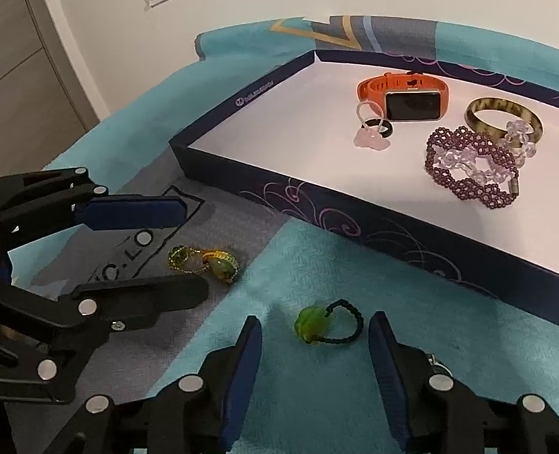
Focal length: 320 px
is the pink charm located at 375,134 further away than 100 millimetres from cam
Return a boolean.
true

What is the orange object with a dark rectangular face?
It looks like a watch or fitness band.

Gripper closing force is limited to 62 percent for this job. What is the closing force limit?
The closing force limit is 62 percent.

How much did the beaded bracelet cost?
I can't tell its price from the photo.

What's the range from the camera to the orange watch located at 403,94 in mm?
199 millimetres

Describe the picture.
Black gripper fingers reach over a teal and grey patterned cloth with small green trinkets on it, beside a shallow dark-rimmed box holding a watch, a bangle and beaded jewelry.

